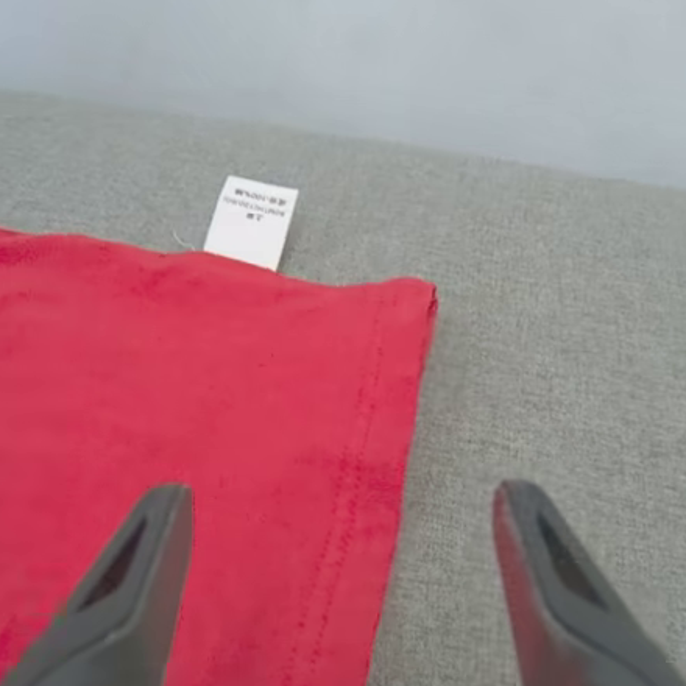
Query: How far away from the viewer does the small white label located at x=251, y=209 sit in mm? Reply in plain English.
Result: The camera's distance to the small white label located at x=251, y=209 comes out to 260 mm.
Query: Hey, how wide's the small white label located at x=251, y=209 in mm? Reply in plain English.
Result: The small white label located at x=251, y=209 measures 25 mm across.
